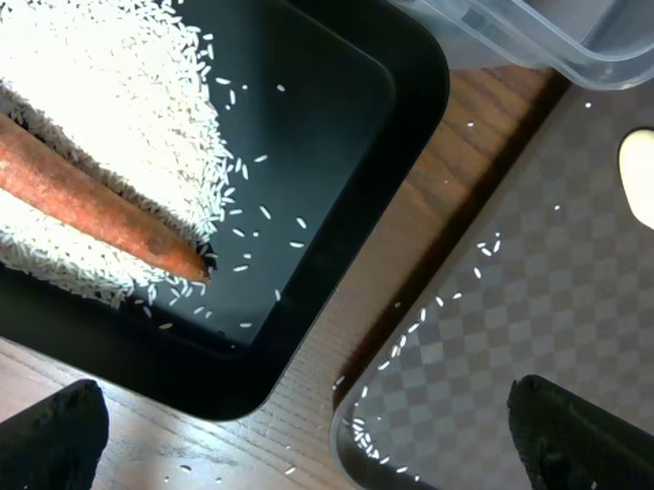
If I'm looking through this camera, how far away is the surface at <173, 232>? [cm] That's 20.2 centimeters.
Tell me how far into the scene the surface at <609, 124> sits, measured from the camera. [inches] Roughly 8.7 inches.
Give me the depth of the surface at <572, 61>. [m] Its depth is about 0.208 meters.
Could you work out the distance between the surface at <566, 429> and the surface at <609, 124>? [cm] They're about 19.8 centimeters apart.
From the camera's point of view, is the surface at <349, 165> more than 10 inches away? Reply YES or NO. NO.
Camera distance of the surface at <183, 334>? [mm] It's about 226 millimeters away.
